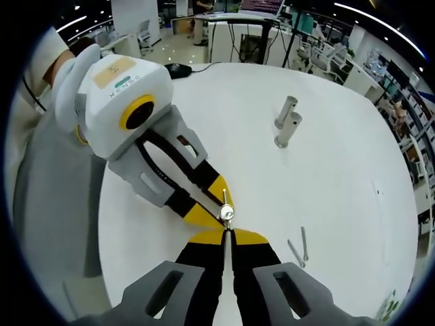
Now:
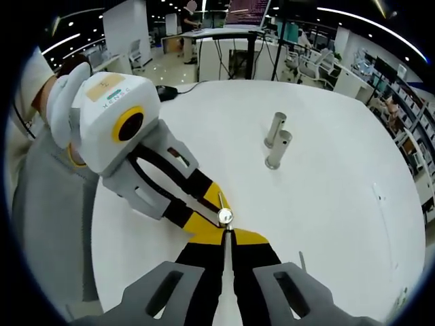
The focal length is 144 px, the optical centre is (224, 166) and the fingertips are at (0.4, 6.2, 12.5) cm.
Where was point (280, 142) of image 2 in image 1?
[290, 123]
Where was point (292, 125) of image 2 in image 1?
[301, 111]
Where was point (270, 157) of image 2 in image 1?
[280, 137]
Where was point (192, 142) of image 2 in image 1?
[201, 123]
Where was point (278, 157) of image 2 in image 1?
[287, 137]
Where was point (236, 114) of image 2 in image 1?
[248, 95]
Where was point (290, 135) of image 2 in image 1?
[300, 117]
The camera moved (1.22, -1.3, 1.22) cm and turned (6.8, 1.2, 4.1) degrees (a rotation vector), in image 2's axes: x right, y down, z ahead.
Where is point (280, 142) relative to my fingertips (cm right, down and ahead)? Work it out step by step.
Same point in image 1: (290, 123)
Lens distortion: too large to triangulate
Estimated depth ~ 17.8 cm
Right of the camera ~ 7.4 cm
Down from the camera ~ -3.1 cm
From the fingertips = (right, down, depth) - fingertips = (7.4, -3.1, 17.8) - (0.4, 6.2, 12.5) = (7.0, -9.3, 5.3) cm
Is that point where the fingertips would close? no
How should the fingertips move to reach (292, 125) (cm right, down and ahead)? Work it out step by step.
Same point in image 1: (301, 111)
Lens distortion: too large to triangulate
Estimated depth ~ 28.9 cm
Right of the camera ~ 15.3 cm
Down from the camera ~ -9.0 cm
From the fingertips = (right, down, depth) - fingertips = (15.3, -9.0, 28.9) - (0.4, 6.2, 12.5) = (14.9, -15.2, 16.4) cm
Is that point where the fingertips would close? no
